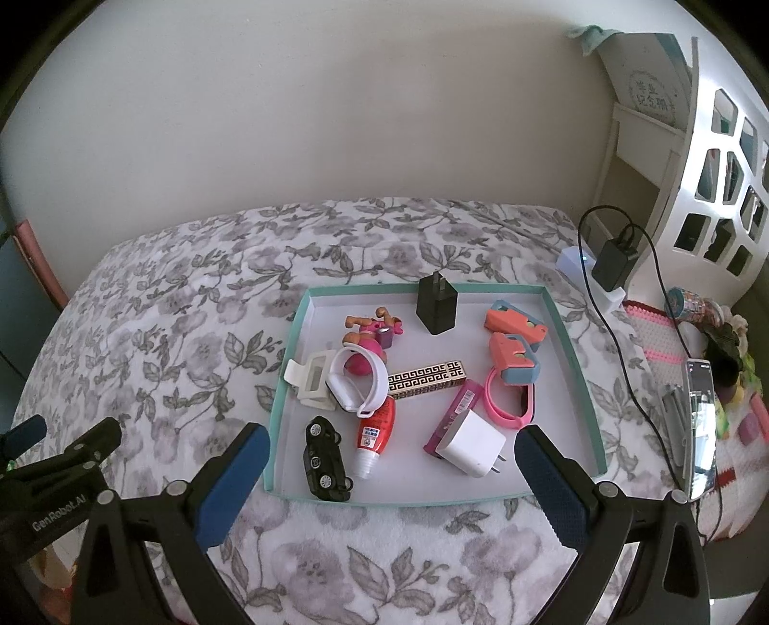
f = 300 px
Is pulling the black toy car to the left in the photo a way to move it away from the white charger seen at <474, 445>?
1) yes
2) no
1

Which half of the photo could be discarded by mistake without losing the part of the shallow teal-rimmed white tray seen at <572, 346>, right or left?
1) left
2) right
1

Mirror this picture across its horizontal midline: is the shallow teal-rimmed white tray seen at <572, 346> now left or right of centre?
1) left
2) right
2

